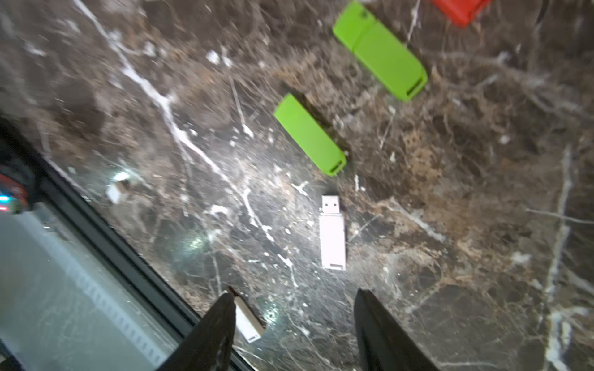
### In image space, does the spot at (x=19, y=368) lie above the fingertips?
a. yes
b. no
b

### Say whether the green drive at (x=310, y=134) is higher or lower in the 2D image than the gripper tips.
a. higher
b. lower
a

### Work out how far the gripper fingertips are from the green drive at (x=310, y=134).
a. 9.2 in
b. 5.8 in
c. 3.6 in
c

